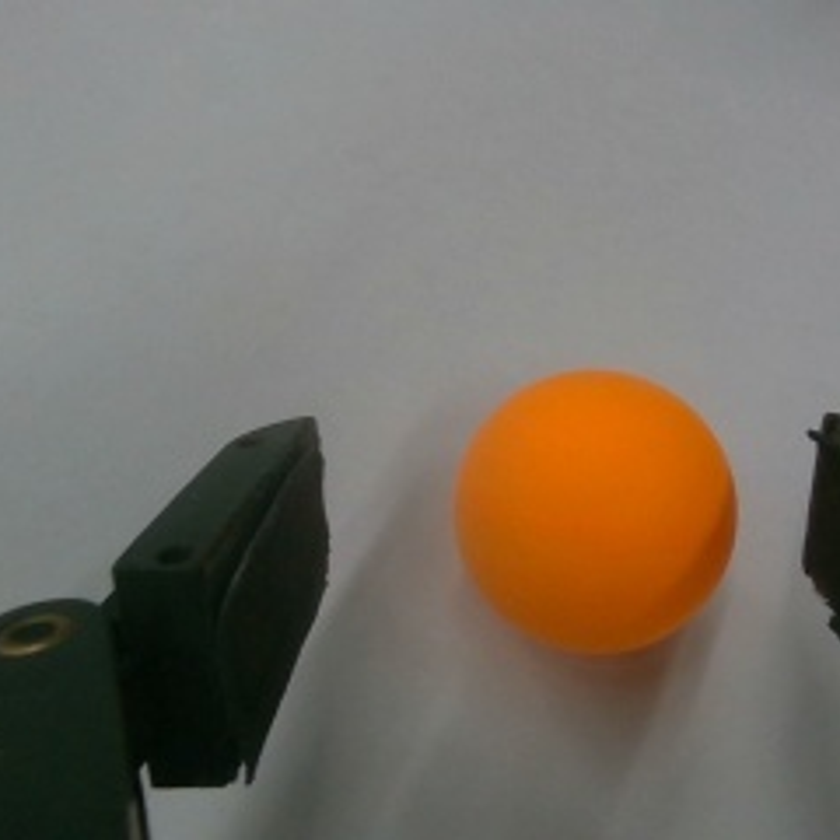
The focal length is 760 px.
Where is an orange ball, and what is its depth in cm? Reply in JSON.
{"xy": [596, 512], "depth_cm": 9.5}
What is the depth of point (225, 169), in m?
0.177
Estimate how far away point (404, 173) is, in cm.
18.4
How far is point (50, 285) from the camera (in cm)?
15.2
